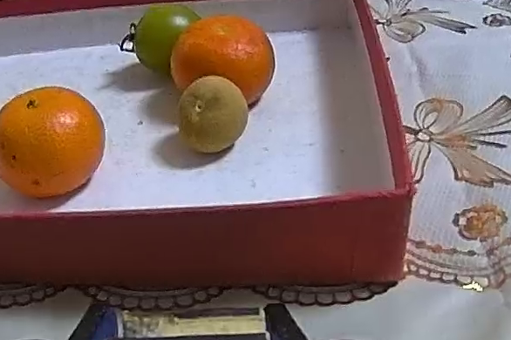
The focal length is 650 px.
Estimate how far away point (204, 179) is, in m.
0.235
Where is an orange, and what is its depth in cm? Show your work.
Position in the image: (48, 135)
Endpoints: (46, 87), (46, 197)
Size in the image = 197 - 87 = 110 px
True size ≈ 4.0 cm
Distance = focal length * true size / size in the image = 650 * 4.0 / 110 = 23.6 cm
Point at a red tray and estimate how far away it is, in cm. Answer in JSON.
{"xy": [344, 201], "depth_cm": 16.3}
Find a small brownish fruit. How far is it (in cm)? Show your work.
Position in the image: (213, 112)
Endpoints: (213, 76), (213, 153)
Size in the image = 153 - 76 = 77 px
True size ≈ 2.8 cm
Distance = focal length * true size / size in the image = 650 * 2.8 / 77 = 23.6 cm
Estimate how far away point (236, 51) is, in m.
0.256
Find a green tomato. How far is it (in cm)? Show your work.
Position in the image: (160, 24)
Endpoints: (142, 64), (174, 4)
Size in the image = sqrt((174 - 142)^2 + (64 - 4)^2) = 68 px
True size ≈ 3.1 cm
Distance = focal length * true size / size in the image = 650 * 3.1 / 68 = 29.6 cm
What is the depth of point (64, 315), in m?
0.191
